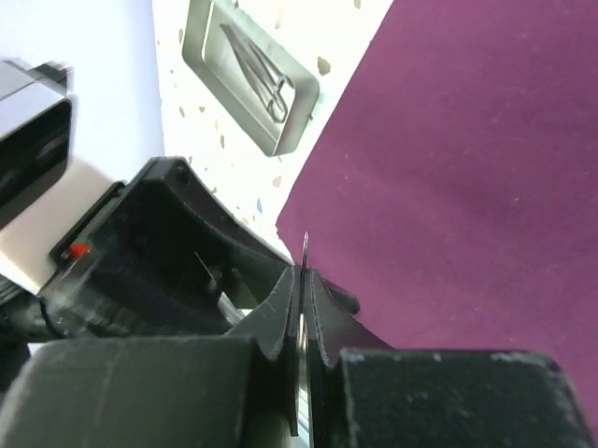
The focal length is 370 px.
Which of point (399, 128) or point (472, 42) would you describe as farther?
point (399, 128)

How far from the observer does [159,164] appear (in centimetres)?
17.1

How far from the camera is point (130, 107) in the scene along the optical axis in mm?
601

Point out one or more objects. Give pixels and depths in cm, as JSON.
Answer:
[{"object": "shiny metal tray", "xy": [248, 79], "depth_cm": 40.6}]

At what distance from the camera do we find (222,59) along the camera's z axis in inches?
16.99

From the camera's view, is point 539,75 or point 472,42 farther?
point 472,42

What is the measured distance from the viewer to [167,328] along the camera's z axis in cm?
13.9

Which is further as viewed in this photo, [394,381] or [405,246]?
[405,246]

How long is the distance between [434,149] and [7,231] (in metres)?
0.25

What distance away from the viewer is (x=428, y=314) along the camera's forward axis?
12.30 inches

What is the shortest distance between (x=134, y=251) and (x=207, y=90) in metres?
0.34

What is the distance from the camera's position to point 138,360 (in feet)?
0.11

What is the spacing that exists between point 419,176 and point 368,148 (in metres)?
0.05

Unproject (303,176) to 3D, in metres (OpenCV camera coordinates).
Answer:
(-0.003, -0.055, 0.381)

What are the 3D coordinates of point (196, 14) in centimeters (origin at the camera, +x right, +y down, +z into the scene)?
(-12.6, -24.8, 41.8)

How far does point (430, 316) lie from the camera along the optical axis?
31.1 centimetres

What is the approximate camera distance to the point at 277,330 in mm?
82

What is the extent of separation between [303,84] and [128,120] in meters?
0.41
